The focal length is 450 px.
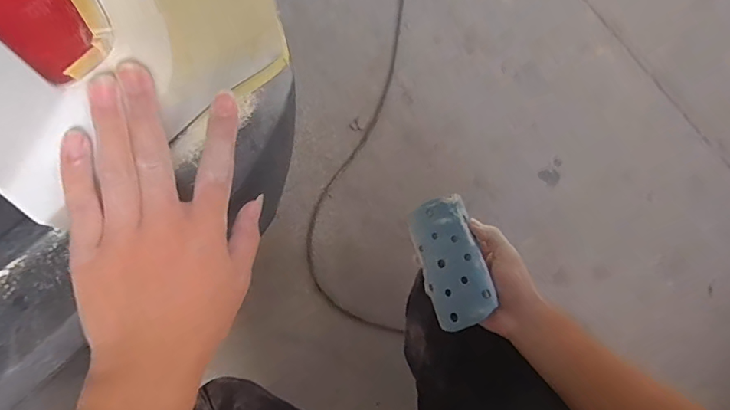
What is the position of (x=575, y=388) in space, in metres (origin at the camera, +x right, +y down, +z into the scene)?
(0.216, 0.188, 0.463)

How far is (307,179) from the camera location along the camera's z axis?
0.897 metres

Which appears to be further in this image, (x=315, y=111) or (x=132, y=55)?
(x=315, y=111)

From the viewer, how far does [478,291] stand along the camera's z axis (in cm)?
48.8

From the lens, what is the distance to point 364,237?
865 millimetres

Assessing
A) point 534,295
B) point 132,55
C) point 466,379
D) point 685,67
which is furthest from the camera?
point 685,67

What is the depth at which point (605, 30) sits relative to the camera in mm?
992

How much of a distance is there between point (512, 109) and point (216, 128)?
790 mm

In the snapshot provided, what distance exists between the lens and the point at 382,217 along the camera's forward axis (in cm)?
86.8

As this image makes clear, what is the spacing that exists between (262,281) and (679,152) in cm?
85.8

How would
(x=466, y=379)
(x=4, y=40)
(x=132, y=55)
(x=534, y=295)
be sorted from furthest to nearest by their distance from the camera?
(x=466, y=379), (x=534, y=295), (x=132, y=55), (x=4, y=40)

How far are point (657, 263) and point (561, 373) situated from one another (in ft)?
1.706

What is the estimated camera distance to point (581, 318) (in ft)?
2.854

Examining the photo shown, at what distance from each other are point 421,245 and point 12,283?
382 millimetres

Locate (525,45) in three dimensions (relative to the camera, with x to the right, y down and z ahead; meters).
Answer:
(0.340, -0.337, 0.958)

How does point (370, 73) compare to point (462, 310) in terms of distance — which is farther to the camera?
point (370, 73)

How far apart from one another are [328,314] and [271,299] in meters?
0.108

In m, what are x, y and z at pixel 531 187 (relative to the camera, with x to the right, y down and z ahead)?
(0.332, -0.035, 0.901)

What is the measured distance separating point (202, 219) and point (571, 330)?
1.276ft

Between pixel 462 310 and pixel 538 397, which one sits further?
pixel 538 397

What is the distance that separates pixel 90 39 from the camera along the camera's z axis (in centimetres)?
22.5

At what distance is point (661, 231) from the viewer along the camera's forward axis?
860 mm

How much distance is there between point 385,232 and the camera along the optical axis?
86.1 centimetres
